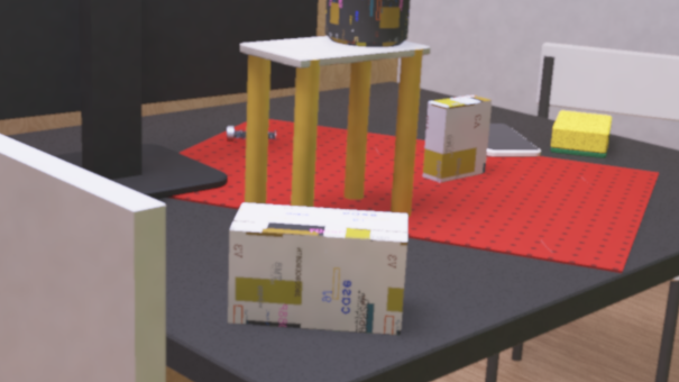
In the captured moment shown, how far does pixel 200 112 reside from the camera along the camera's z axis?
1.498 m

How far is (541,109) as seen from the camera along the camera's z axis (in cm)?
275.4

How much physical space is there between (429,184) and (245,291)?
16.96 inches

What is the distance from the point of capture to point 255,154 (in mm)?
1042

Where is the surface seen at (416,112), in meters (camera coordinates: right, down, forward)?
(0.075, -0.075, 1.068)

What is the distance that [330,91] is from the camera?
66.14 inches

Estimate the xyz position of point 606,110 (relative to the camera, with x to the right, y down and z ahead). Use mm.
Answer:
(657, -197, 2714)

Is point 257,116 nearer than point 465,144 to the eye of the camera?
Yes

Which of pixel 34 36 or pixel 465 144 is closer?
pixel 34 36

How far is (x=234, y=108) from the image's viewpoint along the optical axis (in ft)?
5.036

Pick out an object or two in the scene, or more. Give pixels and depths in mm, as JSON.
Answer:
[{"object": "sponge", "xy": [581, 134], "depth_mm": 1370}, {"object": "monitor", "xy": [81, 29], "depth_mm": 1092}, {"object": "box", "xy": [317, 269], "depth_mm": 814}]

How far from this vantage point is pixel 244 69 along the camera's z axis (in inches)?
48.74

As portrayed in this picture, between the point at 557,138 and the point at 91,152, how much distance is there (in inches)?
23.03

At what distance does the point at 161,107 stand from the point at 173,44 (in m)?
0.317

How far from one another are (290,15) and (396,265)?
0.527 meters

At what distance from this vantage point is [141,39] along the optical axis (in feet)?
3.758

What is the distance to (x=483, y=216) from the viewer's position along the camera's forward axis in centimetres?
111.1
